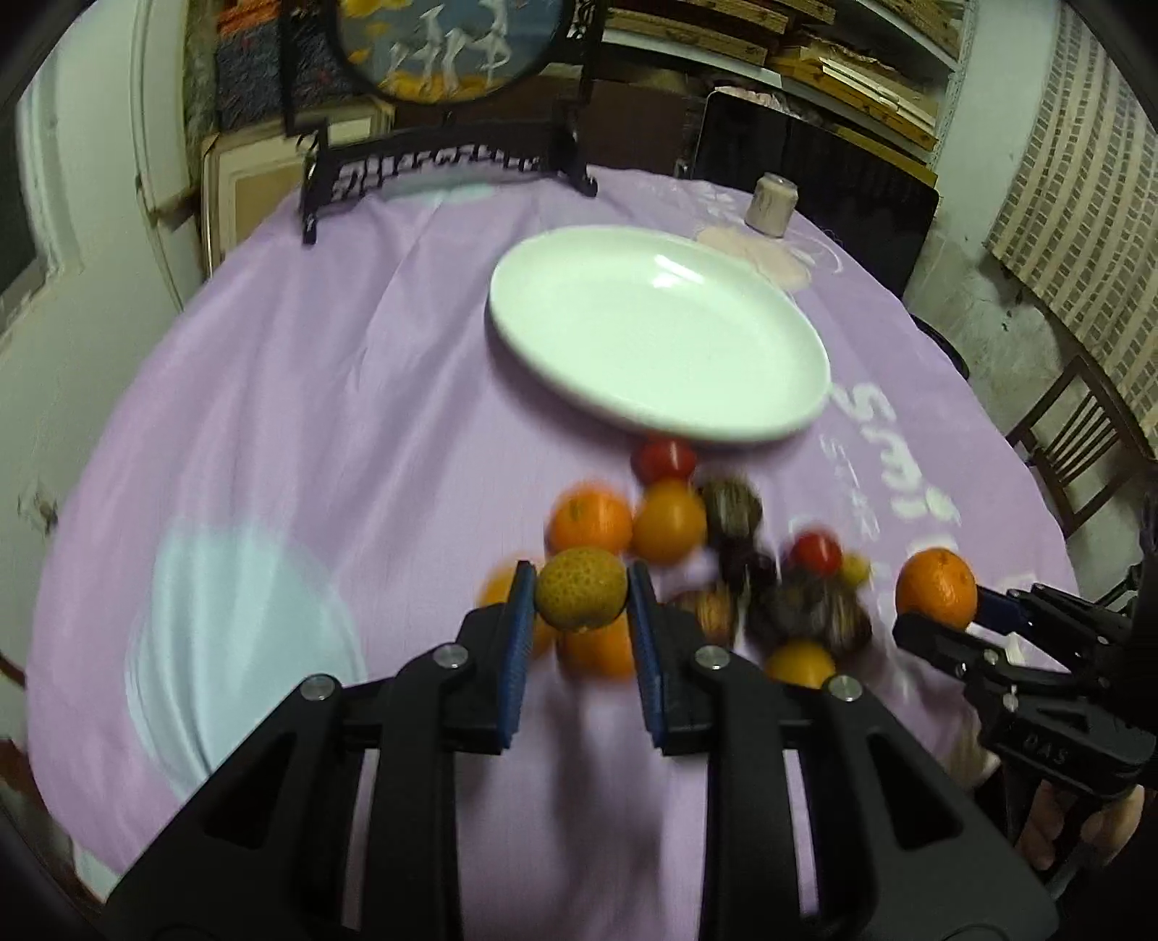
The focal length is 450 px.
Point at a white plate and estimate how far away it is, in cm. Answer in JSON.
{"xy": [661, 331], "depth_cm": 32.5}
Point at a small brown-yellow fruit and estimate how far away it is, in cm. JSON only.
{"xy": [580, 589], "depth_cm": 11.1}
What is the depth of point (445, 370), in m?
0.261
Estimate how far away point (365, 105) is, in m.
0.799
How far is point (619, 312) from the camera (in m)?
0.331
